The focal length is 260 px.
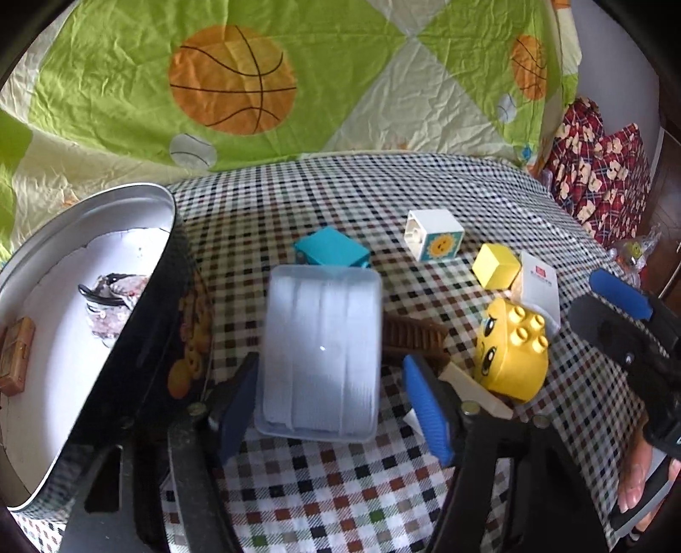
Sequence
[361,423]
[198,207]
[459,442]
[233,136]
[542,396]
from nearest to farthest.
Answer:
[459,442]
[361,423]
[542,396]
[198,207]
[233,136]

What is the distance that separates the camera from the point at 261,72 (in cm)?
21.8

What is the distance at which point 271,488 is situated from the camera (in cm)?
9.2

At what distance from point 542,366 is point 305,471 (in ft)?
0.43

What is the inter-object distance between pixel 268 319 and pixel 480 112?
1.652ft

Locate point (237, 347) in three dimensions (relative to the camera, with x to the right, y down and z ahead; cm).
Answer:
(-5.6, 3.3, 14.3)

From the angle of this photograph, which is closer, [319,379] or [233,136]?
[319,379]

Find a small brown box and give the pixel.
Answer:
(18, 357)

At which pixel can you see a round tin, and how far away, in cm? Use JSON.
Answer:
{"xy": [139, 361], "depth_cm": 7.3}

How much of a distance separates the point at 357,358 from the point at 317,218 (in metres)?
0.17

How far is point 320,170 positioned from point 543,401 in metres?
0.34

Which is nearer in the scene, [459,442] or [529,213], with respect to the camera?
[459,442]

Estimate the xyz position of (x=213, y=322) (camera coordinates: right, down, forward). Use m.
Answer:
(-0.076, 0.020, 0.153)

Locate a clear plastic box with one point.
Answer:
[321,353]

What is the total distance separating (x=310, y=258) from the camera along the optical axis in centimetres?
15.6

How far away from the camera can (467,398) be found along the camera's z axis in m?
0.11

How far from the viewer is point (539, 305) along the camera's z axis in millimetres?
141

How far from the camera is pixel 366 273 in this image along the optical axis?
0.12 meters

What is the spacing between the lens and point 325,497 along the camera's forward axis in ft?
0.30

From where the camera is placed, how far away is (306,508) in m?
0.09
